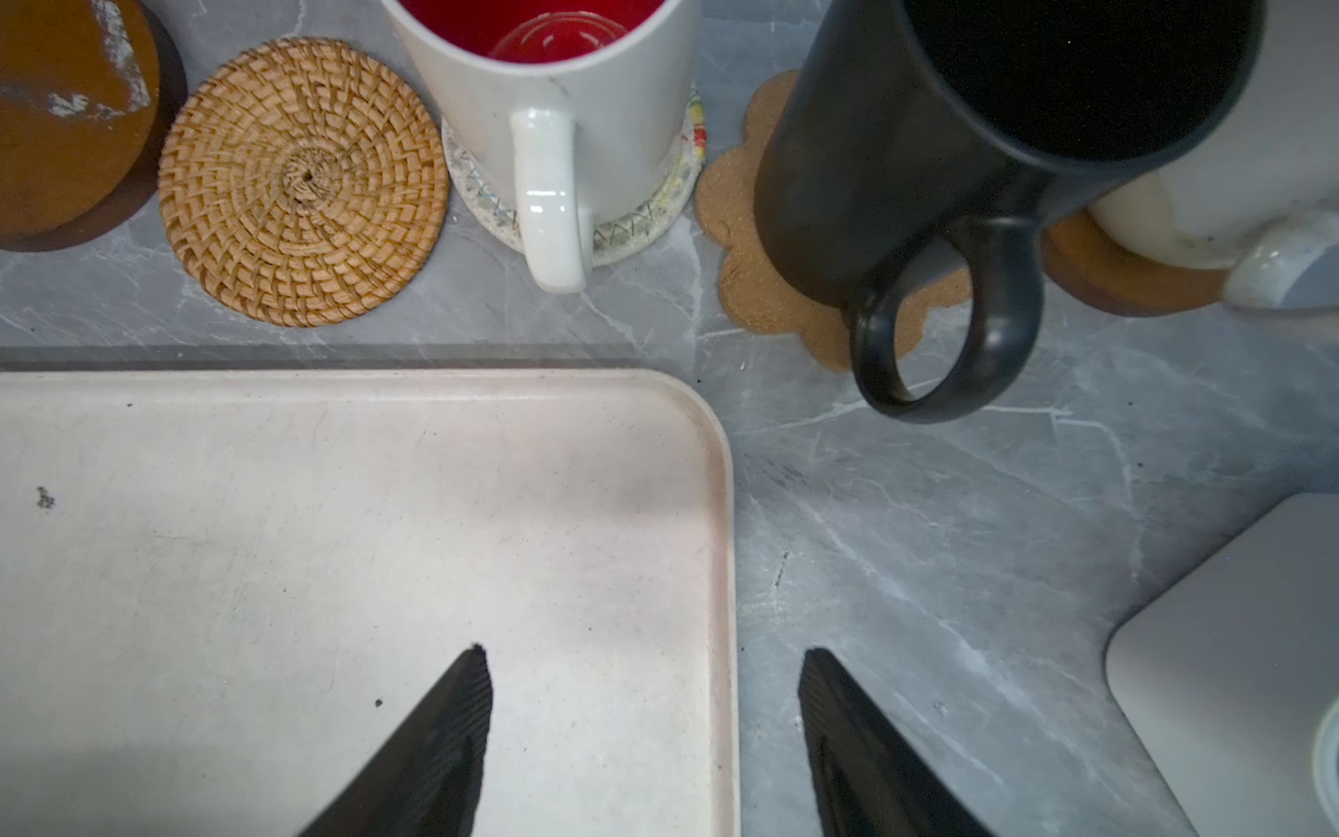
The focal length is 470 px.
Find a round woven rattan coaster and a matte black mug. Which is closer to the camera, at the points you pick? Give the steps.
Round woven rattan coaster: pixel (304, 164), depth ≈ 18.3 cm
Matte black mug: pixel (969, 117), depth ≈ 8.9 cm
Depths: 8.9 < 18.3
Answer: matte black mug
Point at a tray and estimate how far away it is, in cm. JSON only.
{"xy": [267, 542], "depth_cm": 17.4}
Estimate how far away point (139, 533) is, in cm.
17.2
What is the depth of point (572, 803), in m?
0.171
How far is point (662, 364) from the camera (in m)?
0.188
